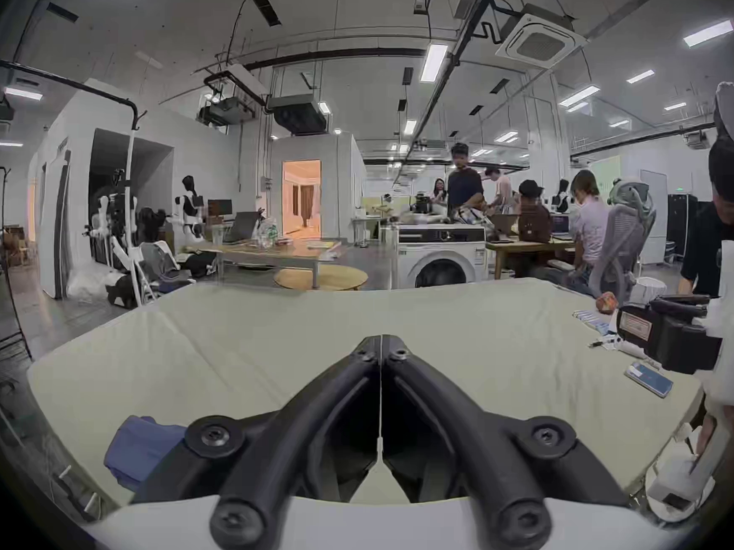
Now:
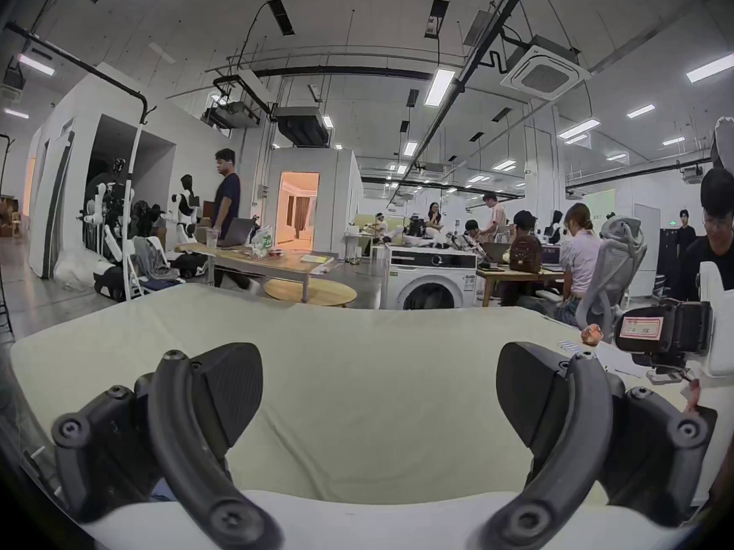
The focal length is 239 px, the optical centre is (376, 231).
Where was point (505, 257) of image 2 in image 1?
[514, 228]
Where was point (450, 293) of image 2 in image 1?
[461, 268]
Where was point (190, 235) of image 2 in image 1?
[197, 234]
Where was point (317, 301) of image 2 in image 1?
[328, 286]
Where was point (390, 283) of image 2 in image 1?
[400, 262]
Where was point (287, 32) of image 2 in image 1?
[273, 22]
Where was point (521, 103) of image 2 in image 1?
[518, 73]
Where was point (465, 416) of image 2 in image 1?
[483, 393]
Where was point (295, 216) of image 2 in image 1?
[301, 205]
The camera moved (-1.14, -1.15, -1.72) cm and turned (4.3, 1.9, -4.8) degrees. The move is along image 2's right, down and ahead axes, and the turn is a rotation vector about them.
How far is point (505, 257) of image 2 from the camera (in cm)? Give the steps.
Same point in image 1: (514, 228)
Lens distortion: too large to triangulate
Estimated depth ≈ 159.3 cm
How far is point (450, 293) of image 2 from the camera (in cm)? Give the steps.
Same point in image 1: (461, 268)
Lens distortion: small
Without the rotation = (461, 268) rotated by (-4.3, -1.9, 4.8) degrees = (449, 293)
Shift in x = 449 − 450 = -1 px, too small to triangulate
Estimated depth ≈ 150.2 cm
